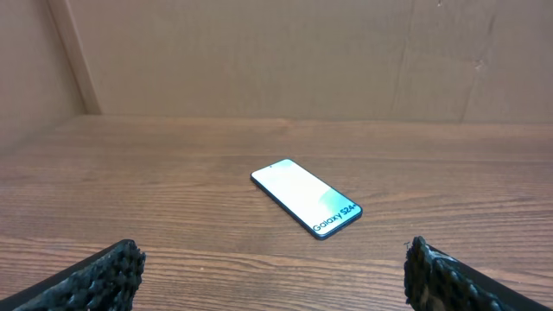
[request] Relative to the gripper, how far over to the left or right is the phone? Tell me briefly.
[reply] 56 millimeters to the right, roughly.
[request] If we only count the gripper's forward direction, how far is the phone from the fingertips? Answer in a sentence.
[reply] The phone is 216 millimeters ahead.
